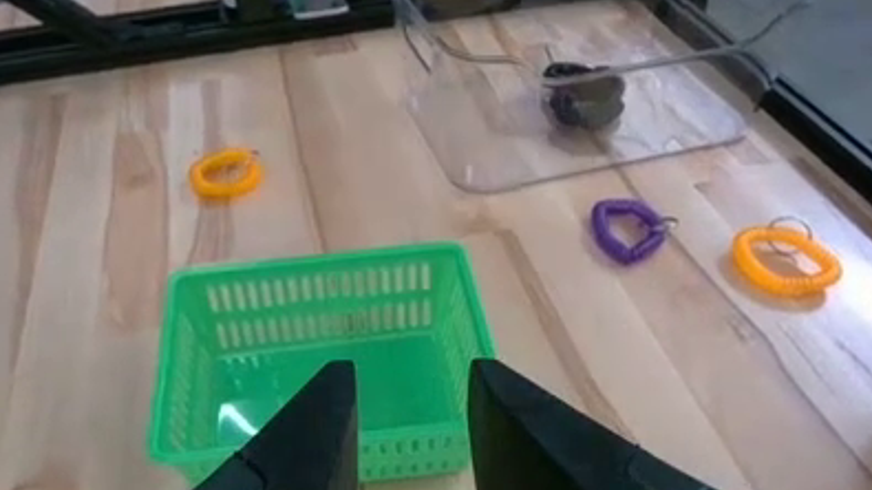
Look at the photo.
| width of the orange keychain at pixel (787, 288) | 0.056 metres. |
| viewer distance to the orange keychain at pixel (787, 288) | 0.406 metres. |
